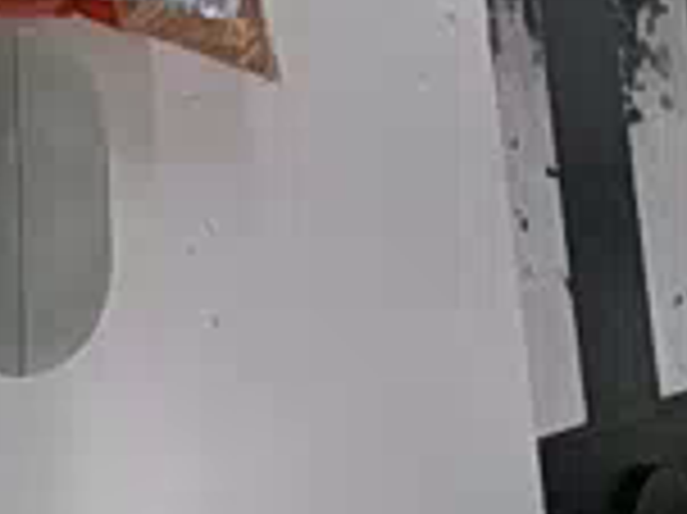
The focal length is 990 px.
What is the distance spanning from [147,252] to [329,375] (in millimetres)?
109

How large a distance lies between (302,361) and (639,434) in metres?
1.96

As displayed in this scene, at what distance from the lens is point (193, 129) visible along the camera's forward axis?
1.263 ft

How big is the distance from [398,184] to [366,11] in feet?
0.27

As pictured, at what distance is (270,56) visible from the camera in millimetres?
354

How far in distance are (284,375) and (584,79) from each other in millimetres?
1919

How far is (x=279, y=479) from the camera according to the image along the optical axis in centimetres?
40.7

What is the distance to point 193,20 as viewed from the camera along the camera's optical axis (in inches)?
12.54

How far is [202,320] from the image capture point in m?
0.38

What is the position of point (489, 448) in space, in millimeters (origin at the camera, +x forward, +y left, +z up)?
(516, -70, -95)

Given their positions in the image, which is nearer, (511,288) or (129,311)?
(129,311)

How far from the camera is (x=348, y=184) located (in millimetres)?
451

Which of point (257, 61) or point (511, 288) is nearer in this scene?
point (257, 61)

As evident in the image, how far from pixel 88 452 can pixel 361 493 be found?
5.67 inches

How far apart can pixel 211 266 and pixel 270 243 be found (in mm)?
34

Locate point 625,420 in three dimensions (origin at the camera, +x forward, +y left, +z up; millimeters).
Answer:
(2206, -578, -340)

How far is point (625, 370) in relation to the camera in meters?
2.22

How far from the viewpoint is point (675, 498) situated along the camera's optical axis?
2.24 meters

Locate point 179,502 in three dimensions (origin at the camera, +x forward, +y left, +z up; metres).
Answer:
(0.367, 0.062, -0.091)

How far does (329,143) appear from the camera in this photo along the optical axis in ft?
1.46
